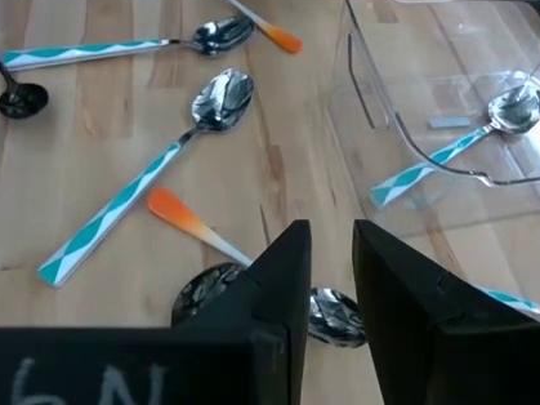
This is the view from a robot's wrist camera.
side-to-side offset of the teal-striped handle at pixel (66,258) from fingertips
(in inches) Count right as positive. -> -6.1
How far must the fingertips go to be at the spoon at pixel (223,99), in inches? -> 9.3
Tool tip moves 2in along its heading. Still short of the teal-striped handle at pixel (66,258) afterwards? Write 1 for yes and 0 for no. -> 1
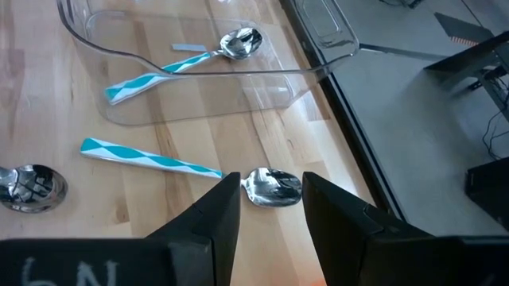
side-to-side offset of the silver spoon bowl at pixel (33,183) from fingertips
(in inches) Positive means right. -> -6.3
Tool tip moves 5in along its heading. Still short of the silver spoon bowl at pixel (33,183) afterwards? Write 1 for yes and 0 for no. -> 0
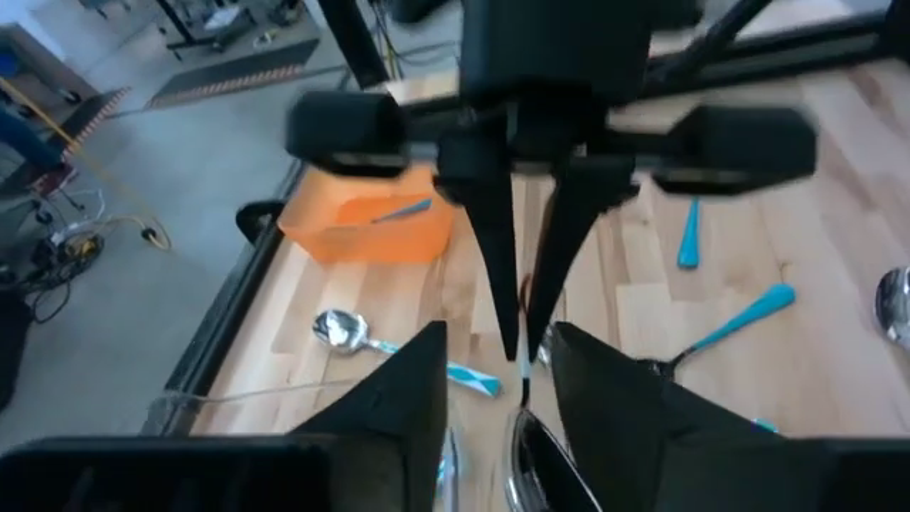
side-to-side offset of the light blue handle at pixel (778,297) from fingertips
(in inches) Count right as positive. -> +9.6
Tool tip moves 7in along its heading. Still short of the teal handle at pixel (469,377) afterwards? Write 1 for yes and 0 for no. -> 1
